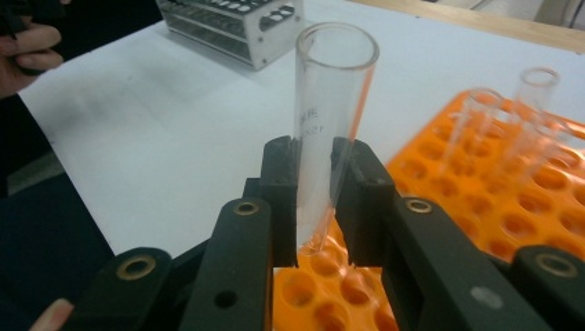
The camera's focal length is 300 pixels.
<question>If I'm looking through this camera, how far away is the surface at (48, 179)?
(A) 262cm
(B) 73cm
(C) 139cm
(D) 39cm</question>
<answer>D</answer>
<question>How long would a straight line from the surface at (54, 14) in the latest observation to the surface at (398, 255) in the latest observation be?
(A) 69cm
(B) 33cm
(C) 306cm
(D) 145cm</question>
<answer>B</answer>
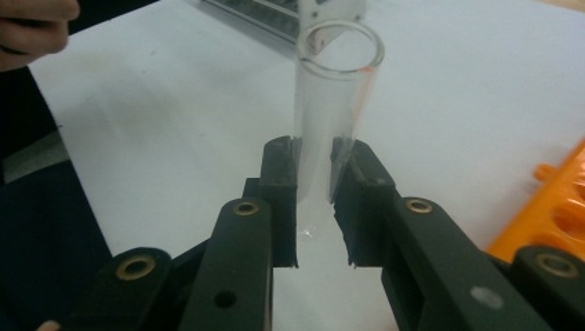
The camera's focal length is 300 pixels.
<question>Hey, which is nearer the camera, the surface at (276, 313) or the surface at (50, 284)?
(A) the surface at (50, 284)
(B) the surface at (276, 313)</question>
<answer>B</answer>
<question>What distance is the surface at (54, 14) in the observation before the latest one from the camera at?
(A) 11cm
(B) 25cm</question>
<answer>B</answer>
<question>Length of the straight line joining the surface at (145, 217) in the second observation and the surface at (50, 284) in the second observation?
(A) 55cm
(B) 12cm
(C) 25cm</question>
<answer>B</answer>
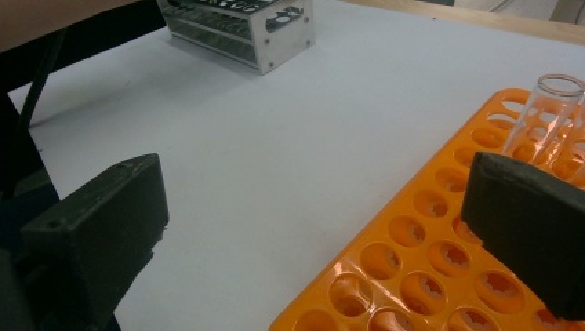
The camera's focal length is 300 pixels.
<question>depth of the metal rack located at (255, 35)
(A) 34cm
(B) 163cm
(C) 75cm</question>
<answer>A</answer>
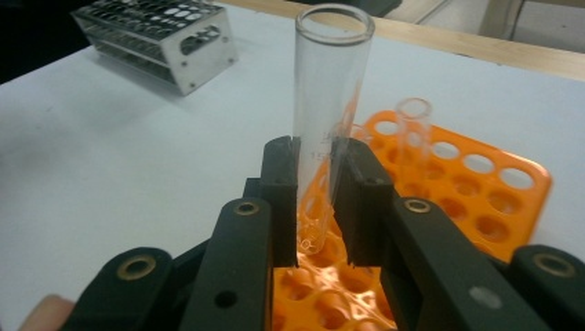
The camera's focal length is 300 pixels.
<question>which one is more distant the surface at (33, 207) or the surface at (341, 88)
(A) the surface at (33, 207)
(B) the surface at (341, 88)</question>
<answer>A</answer>
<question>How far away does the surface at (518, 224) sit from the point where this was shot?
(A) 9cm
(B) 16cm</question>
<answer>B</answer>
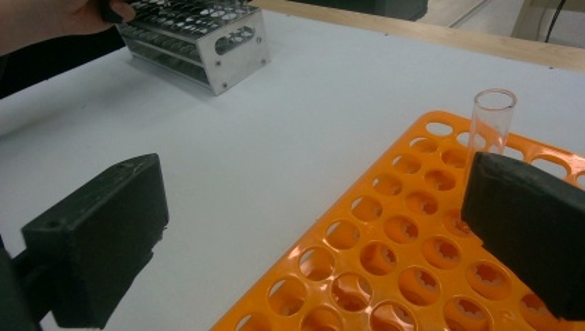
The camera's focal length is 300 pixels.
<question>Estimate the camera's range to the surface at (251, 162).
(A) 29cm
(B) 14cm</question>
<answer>A</answer>
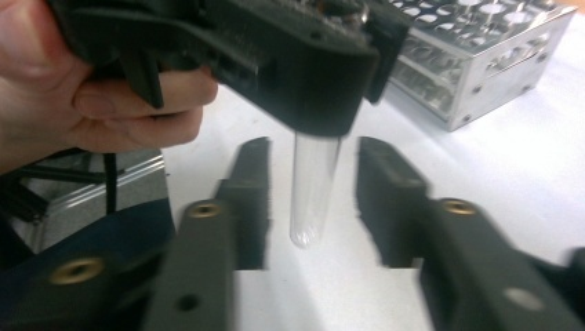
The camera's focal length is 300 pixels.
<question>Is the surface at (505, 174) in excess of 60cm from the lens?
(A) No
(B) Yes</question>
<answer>A</answer>
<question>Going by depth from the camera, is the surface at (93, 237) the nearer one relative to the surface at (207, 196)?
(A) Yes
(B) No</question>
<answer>B</answer>
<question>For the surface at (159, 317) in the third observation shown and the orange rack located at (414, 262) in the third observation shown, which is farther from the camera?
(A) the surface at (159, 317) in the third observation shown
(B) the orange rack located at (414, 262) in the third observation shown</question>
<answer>A</answer>
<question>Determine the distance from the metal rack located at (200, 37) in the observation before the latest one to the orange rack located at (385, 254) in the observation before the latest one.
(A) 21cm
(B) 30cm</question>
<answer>B</answer>
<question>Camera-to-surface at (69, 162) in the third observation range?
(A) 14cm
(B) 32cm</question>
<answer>B</answer>
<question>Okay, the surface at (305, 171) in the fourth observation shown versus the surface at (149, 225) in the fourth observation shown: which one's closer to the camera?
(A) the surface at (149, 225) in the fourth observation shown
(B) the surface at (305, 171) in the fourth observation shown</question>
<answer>B</answer>
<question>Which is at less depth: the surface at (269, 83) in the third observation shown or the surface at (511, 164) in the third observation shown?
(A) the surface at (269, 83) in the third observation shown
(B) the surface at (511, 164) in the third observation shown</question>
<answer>B</answer>
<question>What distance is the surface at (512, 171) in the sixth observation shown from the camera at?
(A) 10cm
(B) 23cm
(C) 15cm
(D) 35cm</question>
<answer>B</answer>
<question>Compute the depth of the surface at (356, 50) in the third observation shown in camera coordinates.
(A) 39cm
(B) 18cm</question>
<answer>A</answer>
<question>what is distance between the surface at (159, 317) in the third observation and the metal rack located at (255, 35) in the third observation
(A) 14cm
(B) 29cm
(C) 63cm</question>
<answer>B</answer>
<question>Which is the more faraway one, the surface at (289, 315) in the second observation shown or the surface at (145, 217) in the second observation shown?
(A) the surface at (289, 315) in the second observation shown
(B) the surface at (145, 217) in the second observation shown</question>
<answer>B</answer>
